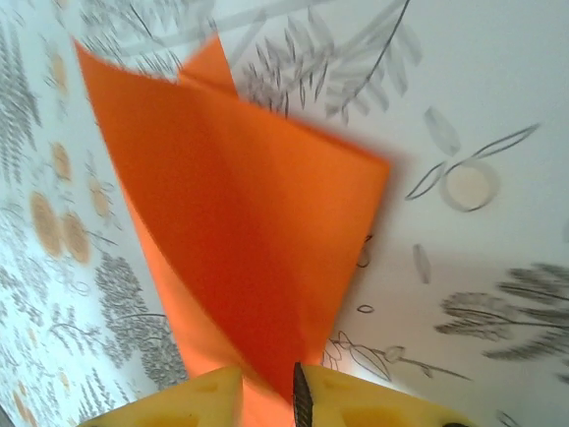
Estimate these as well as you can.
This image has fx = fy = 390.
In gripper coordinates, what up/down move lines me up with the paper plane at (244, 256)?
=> 2.4 cm up.
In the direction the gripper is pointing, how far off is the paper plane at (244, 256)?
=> 2.1 cm.
